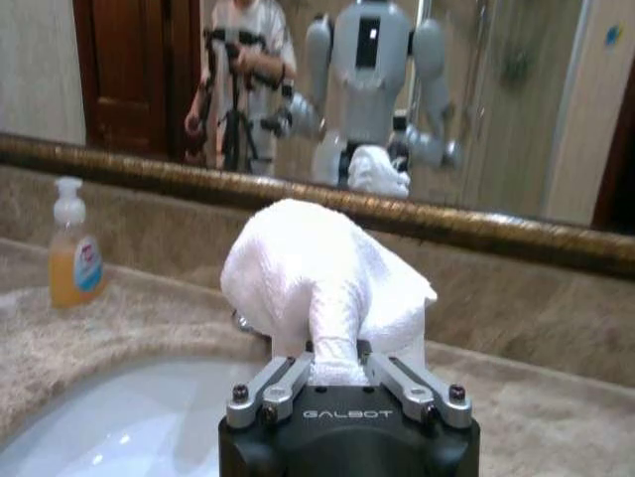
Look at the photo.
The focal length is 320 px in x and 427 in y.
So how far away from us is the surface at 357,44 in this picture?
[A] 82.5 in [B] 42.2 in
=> [B]
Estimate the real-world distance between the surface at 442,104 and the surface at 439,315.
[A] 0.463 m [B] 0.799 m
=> [B]
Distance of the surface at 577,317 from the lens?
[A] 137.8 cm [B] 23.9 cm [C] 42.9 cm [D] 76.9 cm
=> [C]
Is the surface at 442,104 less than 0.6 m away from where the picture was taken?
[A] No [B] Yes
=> [A]
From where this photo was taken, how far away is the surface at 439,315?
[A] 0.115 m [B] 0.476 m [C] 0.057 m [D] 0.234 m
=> [B]
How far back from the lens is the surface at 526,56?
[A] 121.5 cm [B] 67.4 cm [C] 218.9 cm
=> [C]
